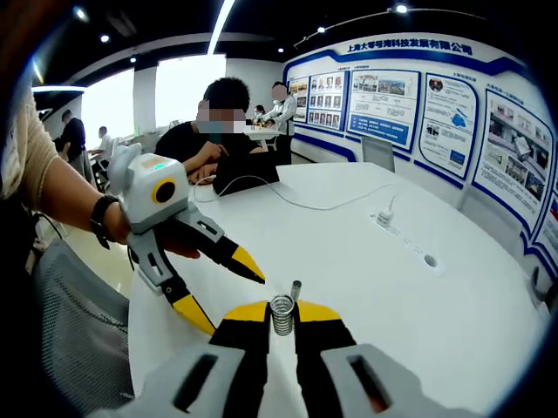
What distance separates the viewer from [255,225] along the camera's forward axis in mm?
416

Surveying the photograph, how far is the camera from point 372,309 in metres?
0.235

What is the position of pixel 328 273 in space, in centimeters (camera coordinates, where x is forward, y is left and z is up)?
(30.2, -7.9, -10.2)

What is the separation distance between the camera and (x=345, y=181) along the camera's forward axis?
0.703 meters

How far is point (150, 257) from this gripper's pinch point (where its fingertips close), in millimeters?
132

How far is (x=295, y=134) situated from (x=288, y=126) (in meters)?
1.716

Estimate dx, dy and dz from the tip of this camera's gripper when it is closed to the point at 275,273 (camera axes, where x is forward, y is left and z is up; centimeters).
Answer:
(17.4, 1.7, -3.6)

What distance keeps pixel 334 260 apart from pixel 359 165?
31.88 inches

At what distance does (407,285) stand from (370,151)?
134.8cm

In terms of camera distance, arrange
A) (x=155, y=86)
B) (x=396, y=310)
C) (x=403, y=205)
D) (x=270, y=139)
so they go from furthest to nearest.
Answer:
(x=155, y=86) → (x=270, y=139) → (x=403, y=205) → (x=396, y=310)

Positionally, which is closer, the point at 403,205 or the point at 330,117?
the point at 403,205

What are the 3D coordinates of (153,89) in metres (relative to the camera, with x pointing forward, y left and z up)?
(2.615, 2.909, 2.851)

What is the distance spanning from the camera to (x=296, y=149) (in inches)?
165.75

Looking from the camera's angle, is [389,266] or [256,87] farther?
[256,87]

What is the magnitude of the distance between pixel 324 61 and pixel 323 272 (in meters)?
3.716

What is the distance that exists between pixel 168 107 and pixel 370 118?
4.070 m

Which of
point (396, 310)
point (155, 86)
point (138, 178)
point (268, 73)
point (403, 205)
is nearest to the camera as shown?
point (138, 178)

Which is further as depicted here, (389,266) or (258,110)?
(258,110)

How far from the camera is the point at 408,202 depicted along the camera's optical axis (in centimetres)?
58.9

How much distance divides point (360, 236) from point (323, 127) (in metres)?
3.232

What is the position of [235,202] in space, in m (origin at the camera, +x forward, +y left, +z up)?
(0.502, 0.131, 0.036)

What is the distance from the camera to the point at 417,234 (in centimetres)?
41.0

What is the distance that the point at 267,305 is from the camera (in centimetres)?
9.7

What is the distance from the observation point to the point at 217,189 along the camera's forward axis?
537mm

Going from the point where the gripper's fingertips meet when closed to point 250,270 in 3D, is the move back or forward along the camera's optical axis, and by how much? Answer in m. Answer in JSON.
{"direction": "forward", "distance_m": 0.062}

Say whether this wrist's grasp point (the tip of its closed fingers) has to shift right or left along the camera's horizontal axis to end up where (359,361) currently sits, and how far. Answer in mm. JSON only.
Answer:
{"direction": "right", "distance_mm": 23}

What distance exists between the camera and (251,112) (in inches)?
159.84
